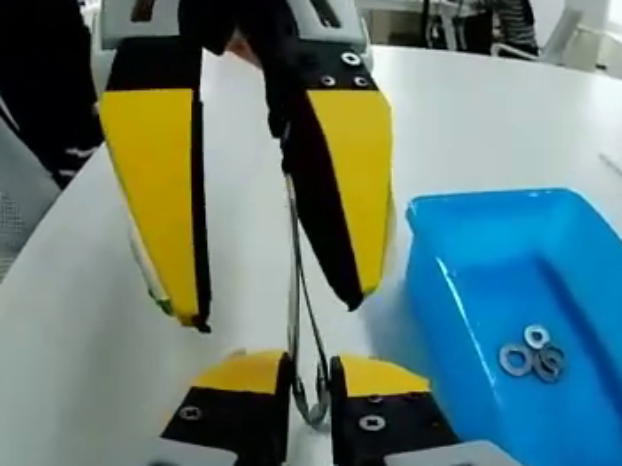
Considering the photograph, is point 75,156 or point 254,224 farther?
point 75,156

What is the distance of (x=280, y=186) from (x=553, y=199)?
0.20 m

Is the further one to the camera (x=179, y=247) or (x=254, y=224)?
(x=254, y=224)

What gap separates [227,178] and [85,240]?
0.411ft

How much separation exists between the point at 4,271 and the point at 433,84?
56.6 cm

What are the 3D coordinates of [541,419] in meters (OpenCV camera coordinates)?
(0.108, 0.093, 0.138)

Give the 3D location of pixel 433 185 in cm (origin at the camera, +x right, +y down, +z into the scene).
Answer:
(10.0, -3.8, 29.3)

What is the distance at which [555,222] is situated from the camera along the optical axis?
0.20 m

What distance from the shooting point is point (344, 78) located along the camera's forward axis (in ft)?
0.30

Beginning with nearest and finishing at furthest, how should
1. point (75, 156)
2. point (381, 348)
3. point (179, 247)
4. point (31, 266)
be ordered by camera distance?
point (179, 247), point (381, 348), point (31, 266), point (75, 156)

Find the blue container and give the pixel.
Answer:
[614,434]

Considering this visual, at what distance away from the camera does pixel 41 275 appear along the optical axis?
0.669ft

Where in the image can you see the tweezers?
(295,248)

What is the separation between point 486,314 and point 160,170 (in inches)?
7.30

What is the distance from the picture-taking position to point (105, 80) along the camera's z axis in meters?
0.07

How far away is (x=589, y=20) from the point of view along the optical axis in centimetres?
273.1

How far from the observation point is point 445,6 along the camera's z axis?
177.0cm

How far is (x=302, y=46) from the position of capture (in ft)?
0.31

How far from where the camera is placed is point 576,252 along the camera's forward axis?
19.1 centimetres
